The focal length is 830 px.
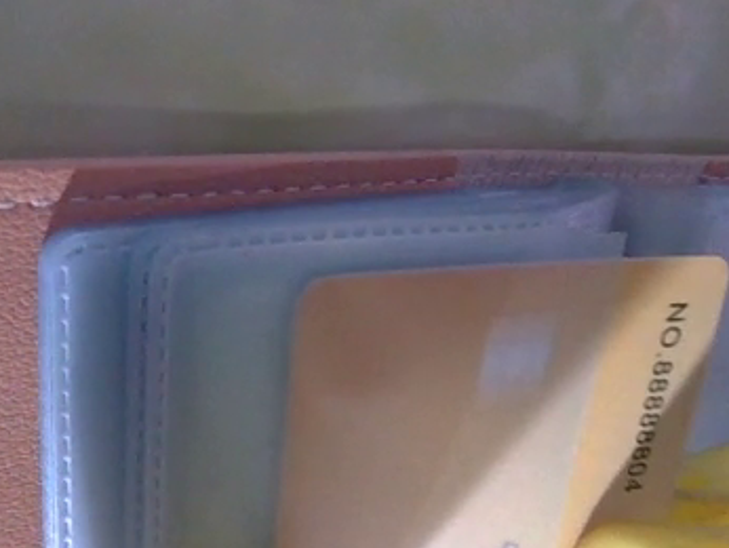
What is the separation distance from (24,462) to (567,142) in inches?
2.92

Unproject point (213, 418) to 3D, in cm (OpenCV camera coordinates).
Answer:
(-1.4, 1.3, 7.5)

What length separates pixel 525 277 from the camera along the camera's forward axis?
9.0 cm

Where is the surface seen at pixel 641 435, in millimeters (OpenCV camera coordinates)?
(34, 20, 105)

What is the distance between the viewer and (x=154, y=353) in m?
0.069

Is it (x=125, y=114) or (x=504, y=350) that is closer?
(x=125, y=114)

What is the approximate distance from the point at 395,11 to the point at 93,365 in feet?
0.149

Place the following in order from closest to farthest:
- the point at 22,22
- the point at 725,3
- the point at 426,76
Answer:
1. the point at 22,22
2. the point at 426,76
3. the point at 725,3

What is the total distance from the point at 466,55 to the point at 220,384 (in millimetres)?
45

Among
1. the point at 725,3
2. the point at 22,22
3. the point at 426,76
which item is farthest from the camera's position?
the point at 725,3

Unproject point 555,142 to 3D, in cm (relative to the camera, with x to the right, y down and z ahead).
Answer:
(2.3, -1.6, 10.6)

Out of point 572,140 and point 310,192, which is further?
point 572,140

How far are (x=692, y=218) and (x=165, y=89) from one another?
73 millimetres

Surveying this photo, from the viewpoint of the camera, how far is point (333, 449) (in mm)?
84

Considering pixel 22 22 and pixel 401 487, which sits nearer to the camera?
pixel 22 22

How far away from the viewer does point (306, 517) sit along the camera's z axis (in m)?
0.085

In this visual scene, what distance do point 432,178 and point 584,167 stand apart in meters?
0.025

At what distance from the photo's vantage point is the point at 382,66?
0.086m

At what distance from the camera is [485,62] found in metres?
0.095

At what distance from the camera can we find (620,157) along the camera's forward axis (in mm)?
109

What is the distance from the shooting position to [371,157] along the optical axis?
82 mm

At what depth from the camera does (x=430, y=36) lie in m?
0.089
